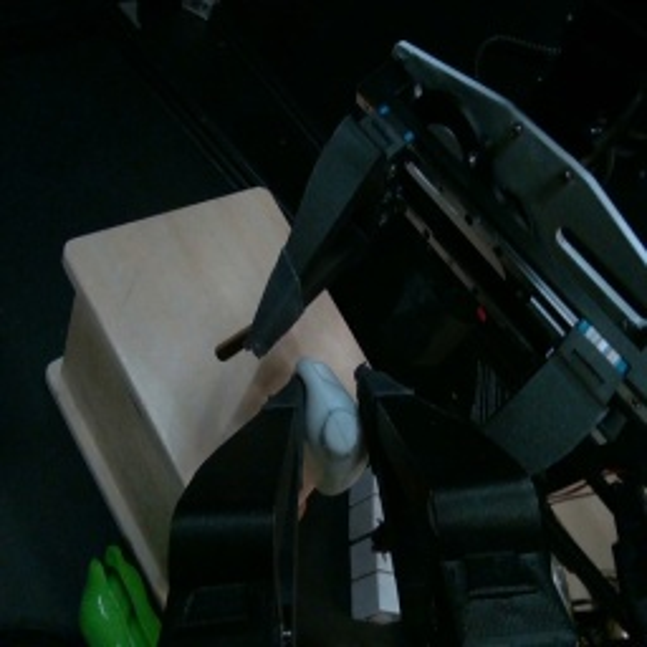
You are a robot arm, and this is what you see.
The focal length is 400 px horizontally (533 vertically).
What's the camera's distance to pixel 491,549? (Unit: millimeters) Number only. 71
Now find how far pixel 519,542 is from pixel 491,549. (Unit: millimeters) Number only. 5
Does the gap between the lens and pixel 519,542 exceed 130 millimetres? True or false? false
